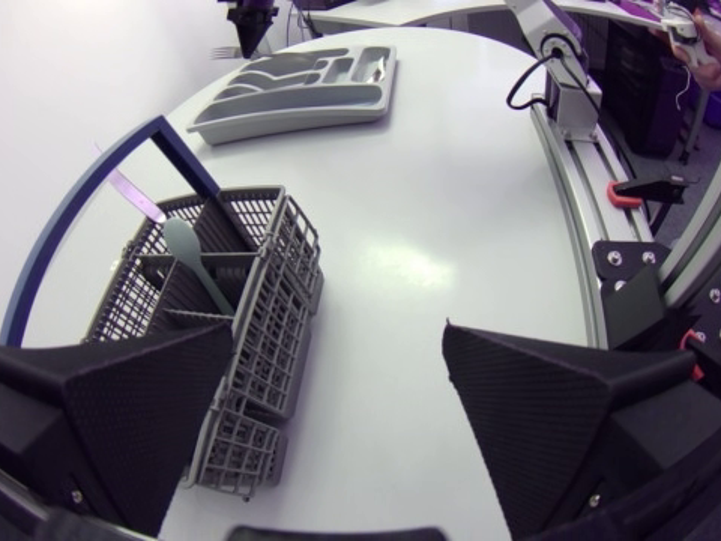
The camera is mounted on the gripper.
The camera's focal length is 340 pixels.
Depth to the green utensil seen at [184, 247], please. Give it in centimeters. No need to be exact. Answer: I'd estimate 22 cm.
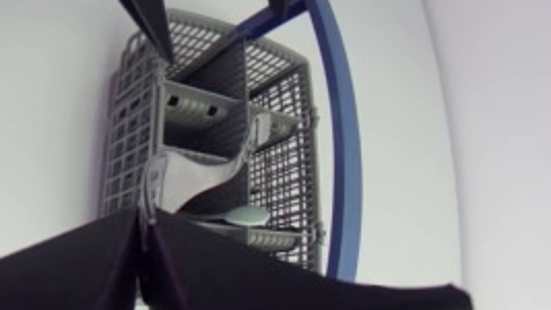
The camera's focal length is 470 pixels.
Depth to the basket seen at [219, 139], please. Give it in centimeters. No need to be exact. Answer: I'd estimate 38 cm.
